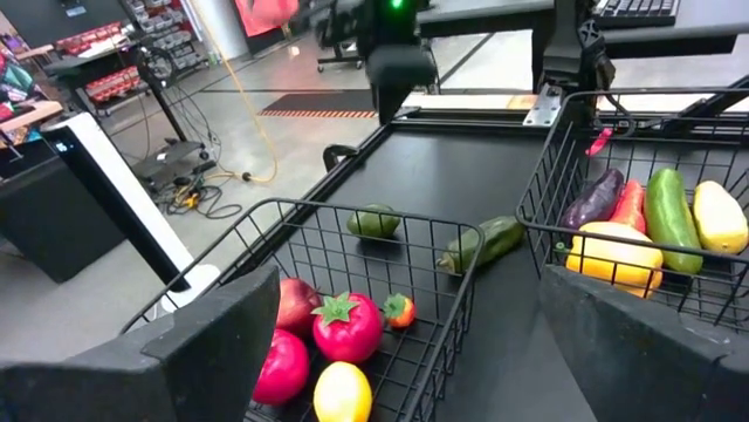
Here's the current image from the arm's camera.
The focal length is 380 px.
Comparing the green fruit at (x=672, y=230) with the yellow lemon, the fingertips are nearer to the yellow lemon.
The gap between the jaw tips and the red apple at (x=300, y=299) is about 32.6 cm.
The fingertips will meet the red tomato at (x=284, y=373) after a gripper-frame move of 9.7 cm left, 20.3 cm down and 18.3 cm forward.
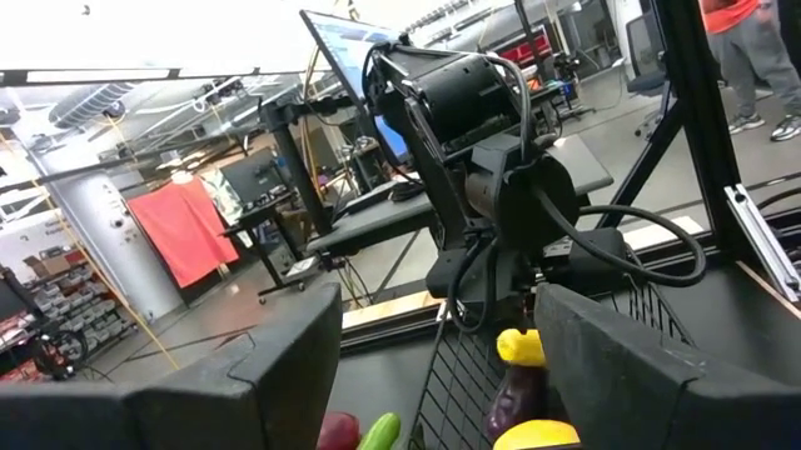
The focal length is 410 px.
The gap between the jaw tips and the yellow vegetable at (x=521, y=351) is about 36.9 cm.
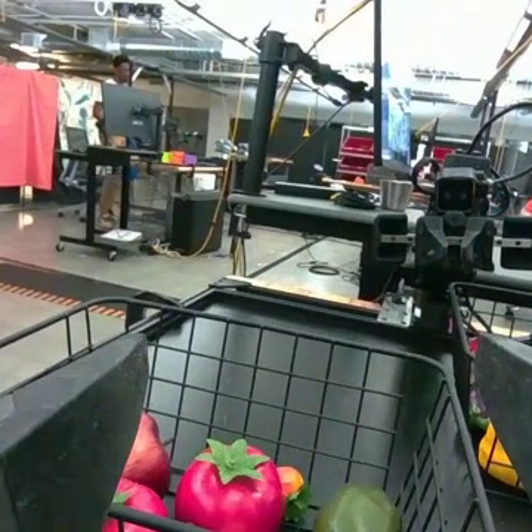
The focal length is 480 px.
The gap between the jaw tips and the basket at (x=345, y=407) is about 43.5 cm.
